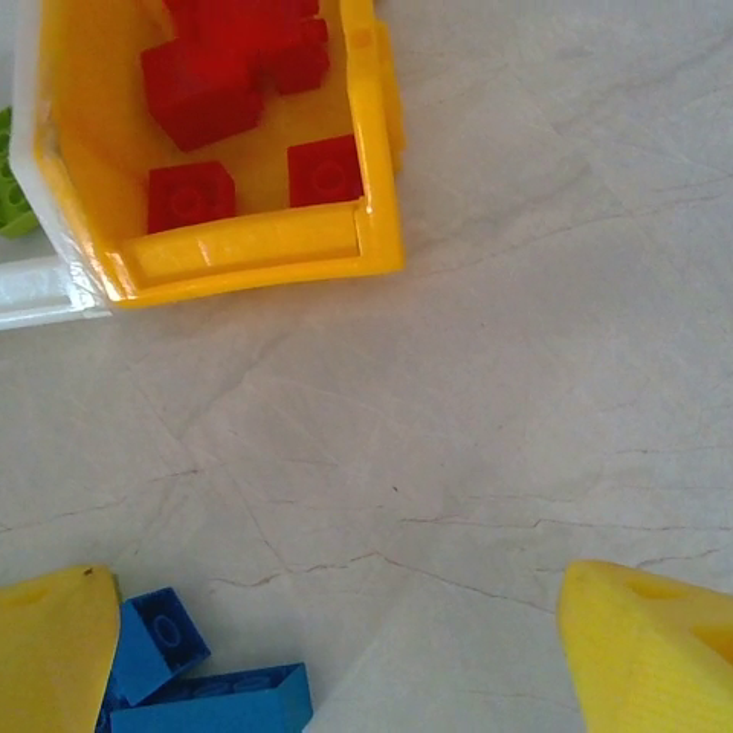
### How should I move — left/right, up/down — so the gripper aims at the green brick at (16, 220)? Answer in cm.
15.1 centimetres to the left and 1.0 centimetres up in the gripper's own frame.

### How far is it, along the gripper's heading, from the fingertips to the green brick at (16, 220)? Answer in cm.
21.8 centimetres from the fingertips.

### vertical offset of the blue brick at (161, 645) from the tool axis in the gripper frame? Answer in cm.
The gripper's vertical error to the blue brick at (161, 645), expressed in its own frame, is 11.6 centimetres down.

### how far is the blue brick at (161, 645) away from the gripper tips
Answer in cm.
Estimated at 15.6 centimetres.

